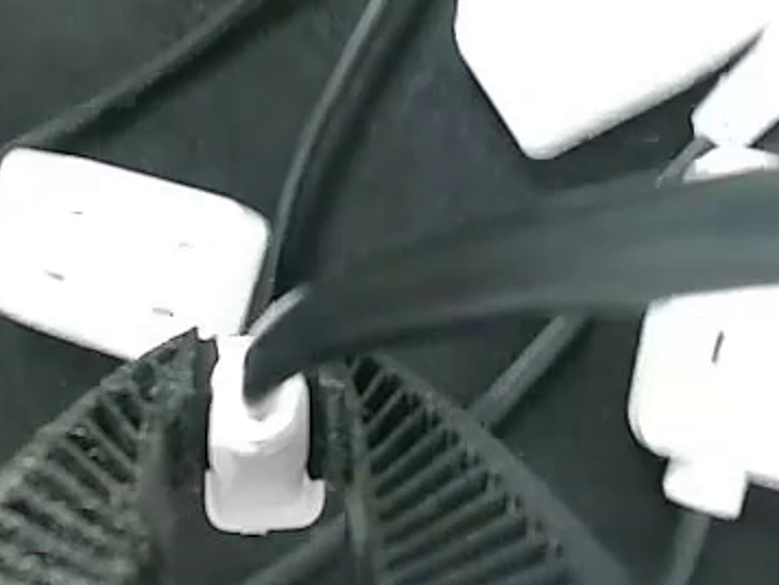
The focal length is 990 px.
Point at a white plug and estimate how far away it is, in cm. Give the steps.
Location: (258, 455)
Opposite edges: (208, 435), (308, 435)
Span in pixels = 308 - 208 = 100 px
True span ≈ 1.2 cm
Depth = focal length * true span / span in pixels = 990 * 1.2 / 100 = 11.9 cm
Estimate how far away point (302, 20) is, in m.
0.190
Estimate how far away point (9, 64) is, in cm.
20.0
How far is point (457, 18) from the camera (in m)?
0.185
